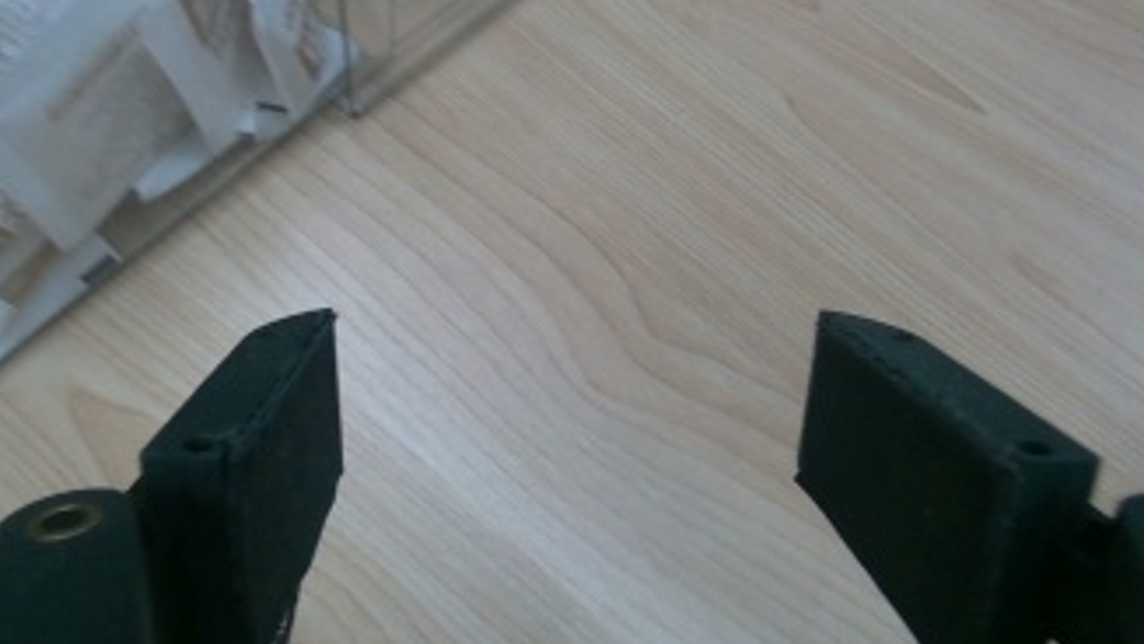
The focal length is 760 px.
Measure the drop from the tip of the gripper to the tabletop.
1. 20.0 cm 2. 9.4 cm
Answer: 2
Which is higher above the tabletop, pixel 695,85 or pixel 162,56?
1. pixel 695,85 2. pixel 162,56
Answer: 2
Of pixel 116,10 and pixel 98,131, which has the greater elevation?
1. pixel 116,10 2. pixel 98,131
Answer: 1
